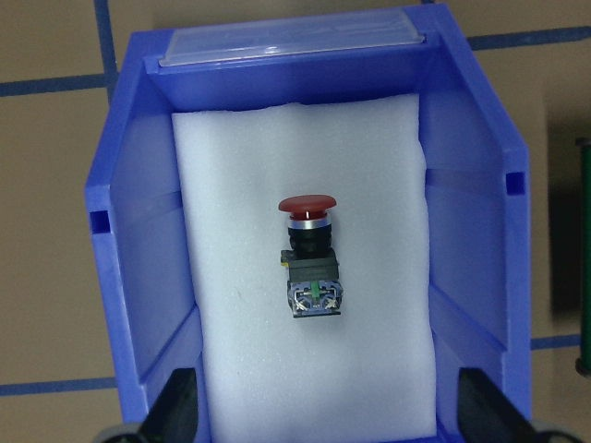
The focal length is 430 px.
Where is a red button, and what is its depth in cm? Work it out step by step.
Position in the image: (305, 207)
Edge pixels: (279, 207), (331, 207)
Apparent span = 331 - 279 = 52 px
Actual span ≈ 3.4 cm
Distance = focal length * actual span / apparent span = 430 * 3.4 / 52 = 28.1 cm
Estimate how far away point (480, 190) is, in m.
0.216
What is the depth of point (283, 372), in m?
0.319
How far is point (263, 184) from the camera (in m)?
0.300
